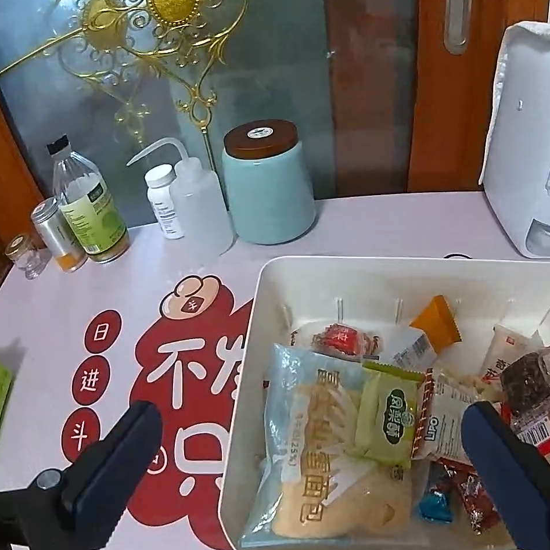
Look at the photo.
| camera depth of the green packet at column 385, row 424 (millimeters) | 216 |
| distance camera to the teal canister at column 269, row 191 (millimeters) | 385 |
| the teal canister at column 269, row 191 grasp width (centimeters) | 9.7 |
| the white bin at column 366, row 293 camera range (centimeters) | 33.1 |
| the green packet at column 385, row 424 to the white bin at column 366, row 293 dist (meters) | 0.144 |
